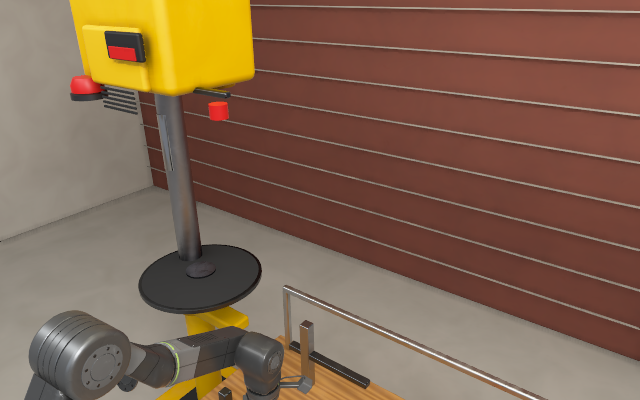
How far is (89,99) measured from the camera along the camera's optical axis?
156.6 centimetres

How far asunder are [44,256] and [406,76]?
3.019m

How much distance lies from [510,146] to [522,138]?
7.8 cm

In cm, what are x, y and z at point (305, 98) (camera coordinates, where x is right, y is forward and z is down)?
(-10.2, 341.4, -71.6)

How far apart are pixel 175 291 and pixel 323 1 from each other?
7.074 ft

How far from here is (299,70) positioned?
3363 mm

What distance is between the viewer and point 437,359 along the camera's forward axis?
1272 millimetres

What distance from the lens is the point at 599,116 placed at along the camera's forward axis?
234.3 centimetres

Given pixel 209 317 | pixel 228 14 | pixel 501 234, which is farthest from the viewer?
pixel 501 234

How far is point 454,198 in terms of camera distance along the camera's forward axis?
2967 mm

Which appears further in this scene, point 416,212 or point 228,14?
point 416,212

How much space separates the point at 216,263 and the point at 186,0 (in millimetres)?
941

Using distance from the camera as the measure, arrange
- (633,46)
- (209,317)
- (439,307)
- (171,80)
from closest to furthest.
(171,80) → (209,317) → (633,46) → (439,307)

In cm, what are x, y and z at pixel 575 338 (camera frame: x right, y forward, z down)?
(147.8, 280.1, 80.1)

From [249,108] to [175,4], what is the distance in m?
2.484

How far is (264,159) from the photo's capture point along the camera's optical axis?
3880mm

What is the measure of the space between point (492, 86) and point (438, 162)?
0.556 metres

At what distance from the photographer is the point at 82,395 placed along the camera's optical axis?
639mm

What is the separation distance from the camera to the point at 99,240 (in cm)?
396.6

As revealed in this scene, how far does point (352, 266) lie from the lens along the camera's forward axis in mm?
3547

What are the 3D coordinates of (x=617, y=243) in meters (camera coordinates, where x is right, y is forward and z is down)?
(1.512, 2.461, 0.221)

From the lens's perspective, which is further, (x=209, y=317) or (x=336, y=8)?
(x=336, y=8)

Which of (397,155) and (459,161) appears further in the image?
(397,155)
